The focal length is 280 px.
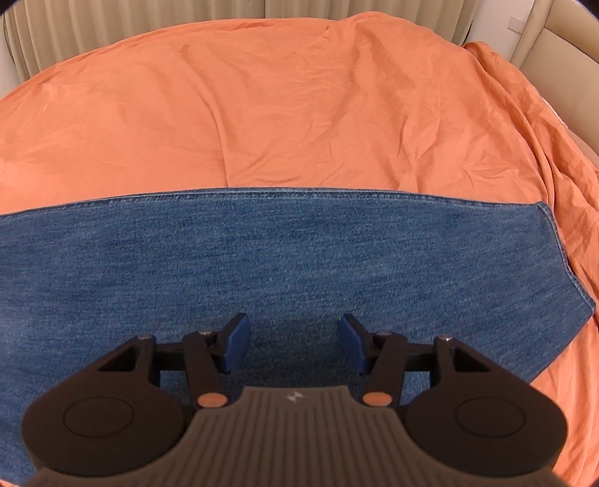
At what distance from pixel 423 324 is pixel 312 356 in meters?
0.075

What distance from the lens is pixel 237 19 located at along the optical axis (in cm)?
47.8

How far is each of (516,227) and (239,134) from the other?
291 mm

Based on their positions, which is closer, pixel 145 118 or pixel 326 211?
pixel 326 211

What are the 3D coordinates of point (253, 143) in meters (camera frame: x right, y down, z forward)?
(-0.046, -0.103, 0.241)

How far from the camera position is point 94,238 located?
0.571ft

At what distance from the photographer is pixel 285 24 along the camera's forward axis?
0.461 metres

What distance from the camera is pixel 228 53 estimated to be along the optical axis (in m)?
0.367

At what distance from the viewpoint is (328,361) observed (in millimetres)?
149

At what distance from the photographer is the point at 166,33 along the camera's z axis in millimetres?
445

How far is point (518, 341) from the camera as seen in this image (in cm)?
16.3

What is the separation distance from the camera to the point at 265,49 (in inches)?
14.96

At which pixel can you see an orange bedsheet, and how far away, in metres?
(285,105), 0.282 metres

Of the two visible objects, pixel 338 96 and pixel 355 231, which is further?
pixel 338 96

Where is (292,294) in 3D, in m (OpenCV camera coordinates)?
(-0.006, 0.023, 0.168)

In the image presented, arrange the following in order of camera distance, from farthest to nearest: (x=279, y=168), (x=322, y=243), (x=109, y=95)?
(x=109, y=95), (x=279, y=168), (x=322, y=243)

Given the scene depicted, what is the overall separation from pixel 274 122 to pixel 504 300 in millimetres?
269

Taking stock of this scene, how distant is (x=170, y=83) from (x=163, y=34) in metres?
0.354
